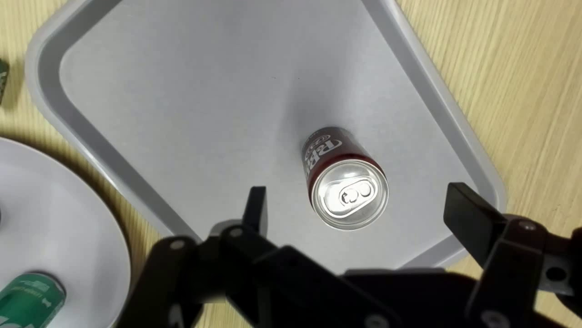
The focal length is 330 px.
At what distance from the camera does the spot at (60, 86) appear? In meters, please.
0.302 meters
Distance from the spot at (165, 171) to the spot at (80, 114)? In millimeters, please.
90 millimeters
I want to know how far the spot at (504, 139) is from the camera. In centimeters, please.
33.2 centimeters
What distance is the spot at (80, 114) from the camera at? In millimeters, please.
309 millimeters
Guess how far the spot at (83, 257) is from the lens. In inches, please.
14.0 inches
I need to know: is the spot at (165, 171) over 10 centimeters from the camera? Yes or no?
yes
